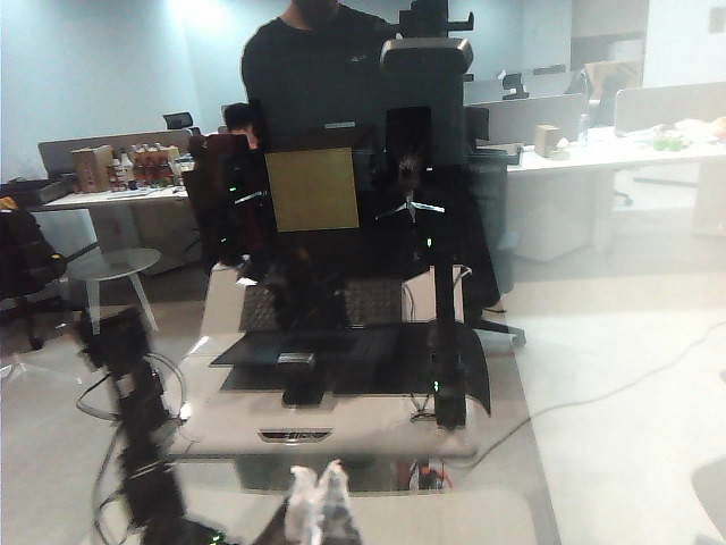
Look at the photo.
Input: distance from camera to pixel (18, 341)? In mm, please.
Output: Roughly 3232 mm from the viewpoint.
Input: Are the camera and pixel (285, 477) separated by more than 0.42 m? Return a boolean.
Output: true
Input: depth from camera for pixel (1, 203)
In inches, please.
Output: The camera is 123.2 in from pixel (1, 203).
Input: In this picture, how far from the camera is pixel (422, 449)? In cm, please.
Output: Somewhere near 94.1 cm.
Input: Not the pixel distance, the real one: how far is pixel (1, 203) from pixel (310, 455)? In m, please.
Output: Straight line: 3.120 m.
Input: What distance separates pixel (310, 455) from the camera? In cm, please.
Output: Depth: 96.5 cm.
